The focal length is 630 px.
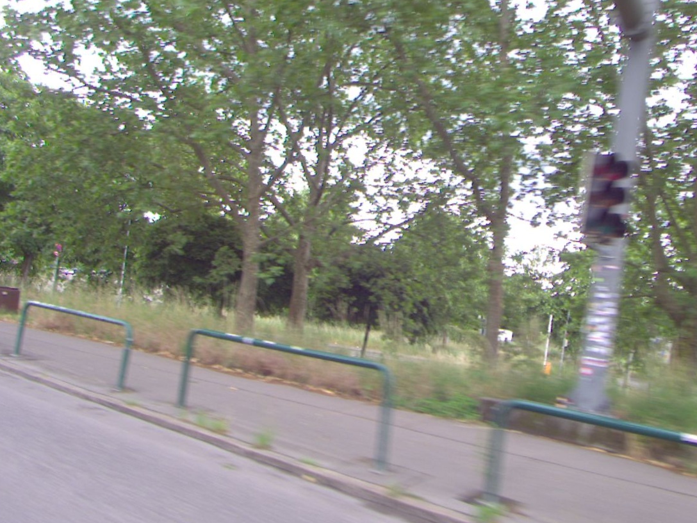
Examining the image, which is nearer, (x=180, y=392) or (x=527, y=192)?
(x=180, y=392)

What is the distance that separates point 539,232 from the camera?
65.9 feet

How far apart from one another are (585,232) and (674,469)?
116 inches

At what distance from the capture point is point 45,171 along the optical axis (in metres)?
22.2

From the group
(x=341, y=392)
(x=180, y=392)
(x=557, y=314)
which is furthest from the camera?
(x=557, y=314)

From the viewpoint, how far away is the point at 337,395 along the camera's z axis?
31.9 feet

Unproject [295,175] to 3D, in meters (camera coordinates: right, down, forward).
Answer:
(-2.17, -3.45, 27.53)

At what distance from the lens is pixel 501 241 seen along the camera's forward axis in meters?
13.4

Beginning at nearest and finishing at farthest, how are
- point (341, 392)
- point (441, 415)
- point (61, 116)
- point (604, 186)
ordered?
point (604, 186), point (441, 415), point (341, 392), point (61, 116)

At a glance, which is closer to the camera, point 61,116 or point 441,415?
point 441,415

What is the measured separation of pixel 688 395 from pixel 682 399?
34.5 inches

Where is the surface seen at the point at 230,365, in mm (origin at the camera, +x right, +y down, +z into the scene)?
(-2083, 1802, 11439)

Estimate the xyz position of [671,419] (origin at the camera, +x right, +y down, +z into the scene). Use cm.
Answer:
(441, 206, 815)

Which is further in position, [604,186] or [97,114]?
[97,114]

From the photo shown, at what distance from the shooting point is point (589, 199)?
6656 mm

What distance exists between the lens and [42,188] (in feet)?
59.4

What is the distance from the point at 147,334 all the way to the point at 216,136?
4.15 metres

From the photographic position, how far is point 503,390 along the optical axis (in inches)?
382

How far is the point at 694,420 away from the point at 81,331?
12303 millimetres

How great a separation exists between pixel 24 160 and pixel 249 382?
39.4 feet

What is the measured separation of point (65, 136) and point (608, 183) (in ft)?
57.6

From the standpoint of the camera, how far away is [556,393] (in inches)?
353

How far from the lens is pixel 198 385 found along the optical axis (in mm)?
9490
